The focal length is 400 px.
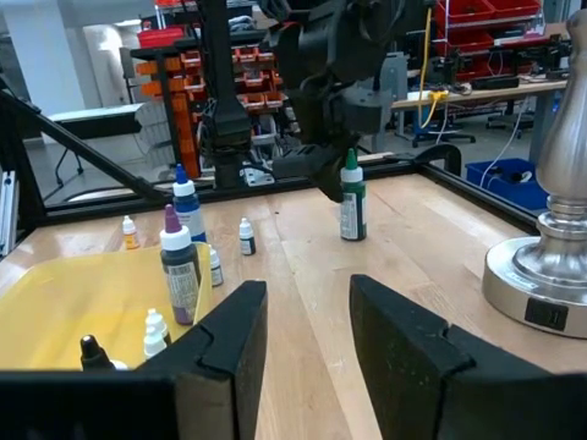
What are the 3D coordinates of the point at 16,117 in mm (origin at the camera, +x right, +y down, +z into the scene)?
(-472, -174, 638)

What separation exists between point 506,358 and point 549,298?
1.072 feet

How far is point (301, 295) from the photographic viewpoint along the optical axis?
16.51 inches

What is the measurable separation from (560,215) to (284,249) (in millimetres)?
304

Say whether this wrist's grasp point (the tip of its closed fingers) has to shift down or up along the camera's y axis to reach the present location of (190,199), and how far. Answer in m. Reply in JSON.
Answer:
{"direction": "up", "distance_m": 0.046}

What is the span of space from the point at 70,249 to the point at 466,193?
627 millimetres

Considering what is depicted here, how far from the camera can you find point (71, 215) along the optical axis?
27.38 inches

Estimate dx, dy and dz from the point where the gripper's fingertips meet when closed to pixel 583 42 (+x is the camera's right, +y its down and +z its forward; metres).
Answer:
(0.206, -0.148, 0.186)

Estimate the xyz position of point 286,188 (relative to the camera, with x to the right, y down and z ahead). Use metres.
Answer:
(-0.014, -0.060, 0.759)

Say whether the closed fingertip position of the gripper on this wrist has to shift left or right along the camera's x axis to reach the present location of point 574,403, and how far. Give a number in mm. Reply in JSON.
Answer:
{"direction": "right", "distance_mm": 23}

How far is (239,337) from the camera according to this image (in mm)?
68

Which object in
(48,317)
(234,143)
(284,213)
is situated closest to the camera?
(48,317)

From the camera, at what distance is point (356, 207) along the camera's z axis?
51.9 centimetres

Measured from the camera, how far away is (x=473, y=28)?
3.672m

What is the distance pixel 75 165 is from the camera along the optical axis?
3.550m

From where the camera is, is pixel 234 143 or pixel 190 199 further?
pixel 234 143

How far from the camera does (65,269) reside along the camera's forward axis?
1.301 feet

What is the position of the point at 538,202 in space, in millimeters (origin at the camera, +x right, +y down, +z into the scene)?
(1494, -108, 2472)

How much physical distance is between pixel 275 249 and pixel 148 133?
248.7 centimetres

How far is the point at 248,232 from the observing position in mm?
519

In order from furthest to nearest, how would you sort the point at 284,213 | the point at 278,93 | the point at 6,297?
1. the point at 278,93
2. the point at 284,213
3. the point at 6,297

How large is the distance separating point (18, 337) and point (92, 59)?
4.622 meters

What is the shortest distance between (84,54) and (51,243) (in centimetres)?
432.5

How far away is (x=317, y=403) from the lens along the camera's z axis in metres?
0.285

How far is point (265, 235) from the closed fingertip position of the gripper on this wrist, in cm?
46.5

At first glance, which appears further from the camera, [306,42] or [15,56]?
[15,56]

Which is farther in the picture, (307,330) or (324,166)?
(324,166)
